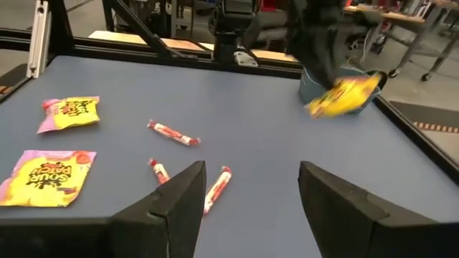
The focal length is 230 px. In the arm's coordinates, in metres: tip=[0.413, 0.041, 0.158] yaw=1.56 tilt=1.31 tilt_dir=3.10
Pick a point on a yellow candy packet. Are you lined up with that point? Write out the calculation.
Yellow candy packet: at (44, 185)
Where the gripper would land, going straight down: below the image
Offset right in the image ≈ -0.200 m
Offset up in the image ≈ 0.089 m
Image right, in the arm's axes = (cos(yaw), sin(yaw)) = (cos(1.56), sin(1.56)) = (0.011, 1.000)
Image up, in the arm's axes = (-sin(yaw), cos(yaw)) = (-1.000, 0.011)
Move = offset right · image right + offset up · image up = -0.200 · (0.011, 1.000) + 0.089 · (-1.000, 0.011) = (-0.091, -0.199) m
New position = tip + move = (0.413, 0.041) + (-0.091, -0.199) = (0.322, -0.158) m
Length of the move = √((-0.091)² + (-0.199)²) = 0.219 m
Lined up (within 0.02 m)? 0.219 ≥ 0.02, so no
